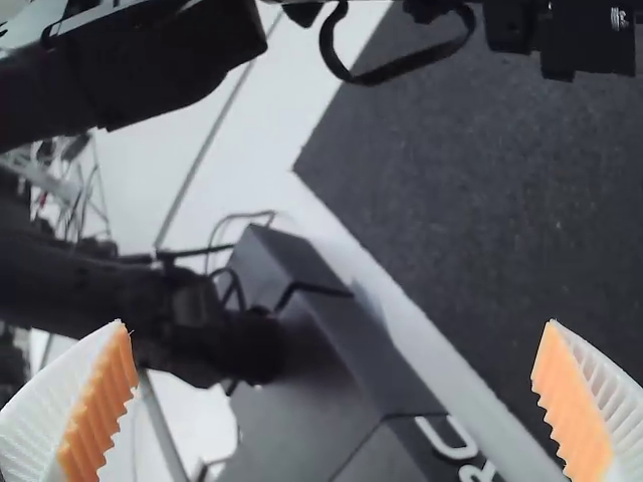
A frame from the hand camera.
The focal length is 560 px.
[INFO] distance camera to the spot at x=200, y=332: 404 millimeters
[INFO] closer: the spot at x=464, y=169 or the spot at x=539, y=205: the spot at x=539, y=205
[INFO] distance the spot at x=464, y=169 to the spot at x=356, y=251: 142 millimeters
[INFO] the spot at x=365, y=421 depth (from camera): 378 millimeters
